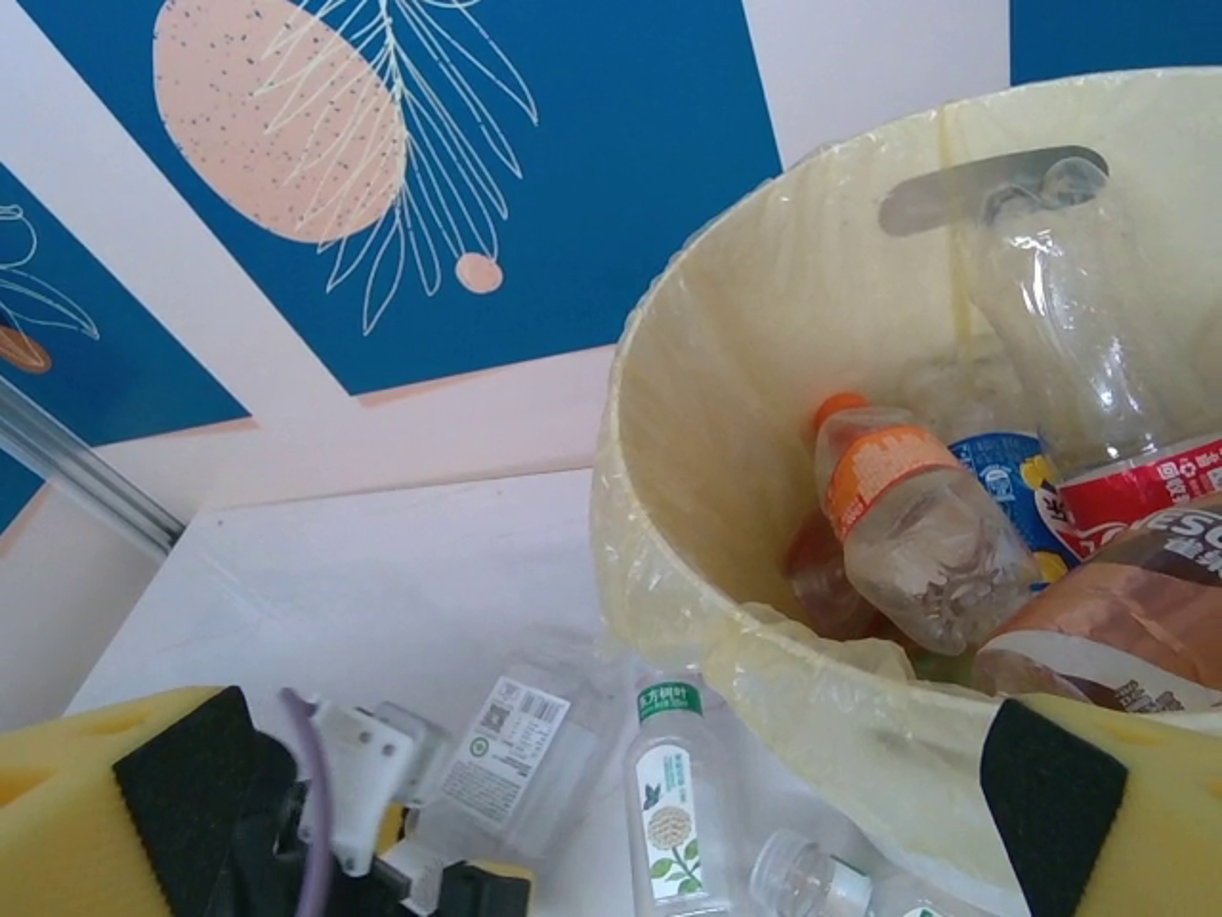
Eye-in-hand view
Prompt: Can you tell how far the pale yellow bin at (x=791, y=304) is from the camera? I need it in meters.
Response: 0.351 meters

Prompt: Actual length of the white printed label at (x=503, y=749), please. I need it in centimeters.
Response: 8.0 centimeters

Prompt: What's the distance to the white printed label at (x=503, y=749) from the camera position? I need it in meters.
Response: 0.473 meters

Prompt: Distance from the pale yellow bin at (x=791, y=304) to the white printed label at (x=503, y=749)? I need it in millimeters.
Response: 322 millimeters

